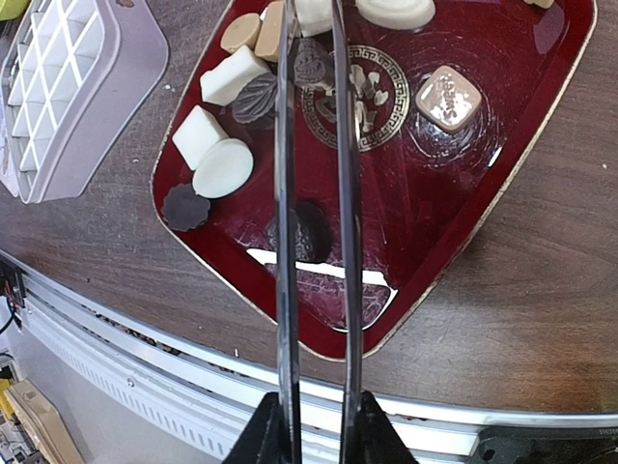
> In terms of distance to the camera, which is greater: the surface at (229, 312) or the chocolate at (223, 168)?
the surface at (229, 312)
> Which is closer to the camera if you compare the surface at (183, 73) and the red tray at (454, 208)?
the red tray at (454, 208)
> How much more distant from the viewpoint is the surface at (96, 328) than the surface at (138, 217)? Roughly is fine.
about 6 centimeters
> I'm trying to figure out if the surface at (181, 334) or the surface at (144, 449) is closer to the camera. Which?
the surface at (181, 334)
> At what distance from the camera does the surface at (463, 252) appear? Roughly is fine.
about 15 centimeters
